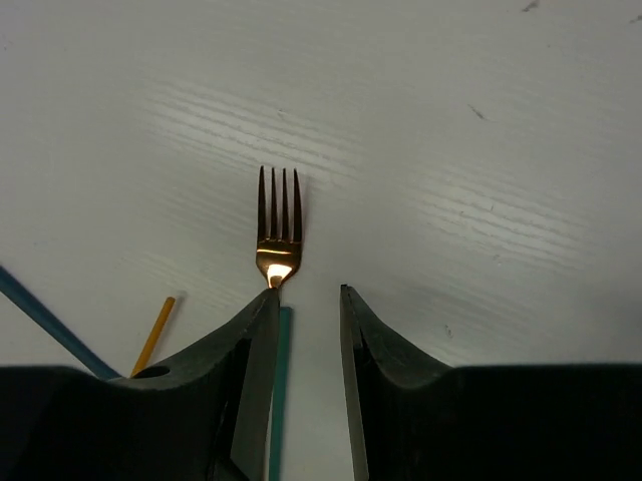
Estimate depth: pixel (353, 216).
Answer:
0.196 m
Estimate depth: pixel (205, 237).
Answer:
0.208 m
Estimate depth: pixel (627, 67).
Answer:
0.173 m
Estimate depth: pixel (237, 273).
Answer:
0.208 m
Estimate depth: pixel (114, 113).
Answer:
0.206 m
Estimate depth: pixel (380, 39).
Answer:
0.185 m
